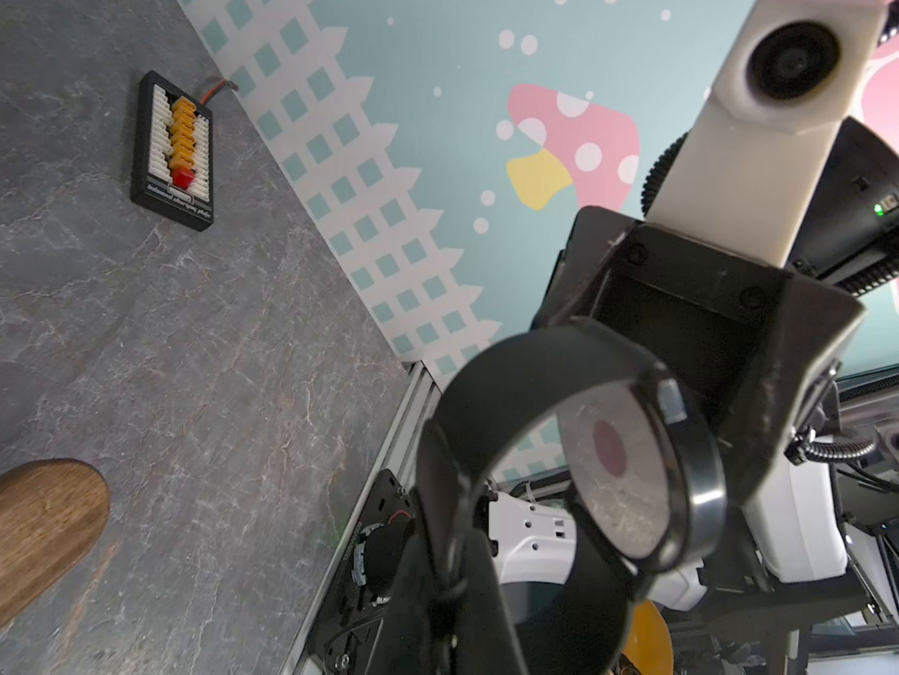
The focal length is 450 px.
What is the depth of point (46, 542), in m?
0.200
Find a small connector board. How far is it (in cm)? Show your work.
Pixel: (170, 188)
Endpoints: (135, 147), (210, 153)
Size in the image = sqrt((210 - 135)^2 + (153 - 147)^2) = 75 px
Real size ≈ 7.1 cm
Depth = focal length * real size / size in the image = 450 * 7.1 / 75 = 42.6 cm
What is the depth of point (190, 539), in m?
0.330
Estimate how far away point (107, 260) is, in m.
0.354
